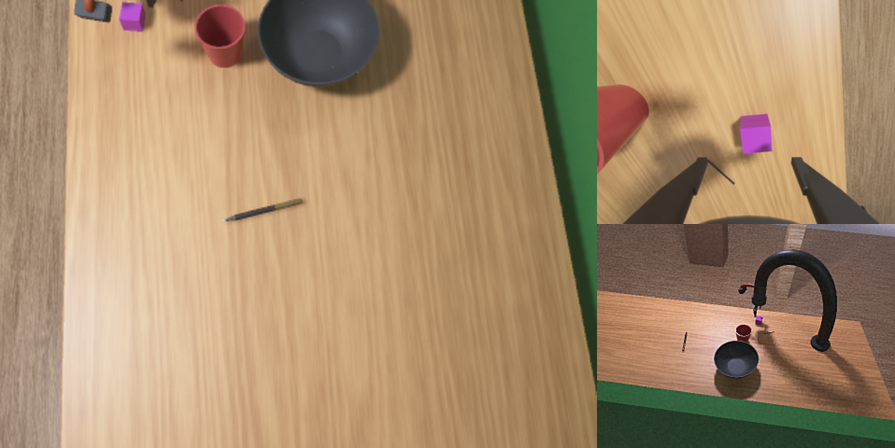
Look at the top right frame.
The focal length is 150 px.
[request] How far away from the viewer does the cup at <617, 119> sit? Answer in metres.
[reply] 0.130
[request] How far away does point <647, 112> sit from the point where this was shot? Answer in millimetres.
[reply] 178
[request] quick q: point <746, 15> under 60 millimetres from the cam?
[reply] no
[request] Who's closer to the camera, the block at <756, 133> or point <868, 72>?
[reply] block at <756, 133>
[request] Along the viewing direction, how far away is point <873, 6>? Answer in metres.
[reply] 0.894
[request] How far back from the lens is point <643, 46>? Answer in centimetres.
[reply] 15.4
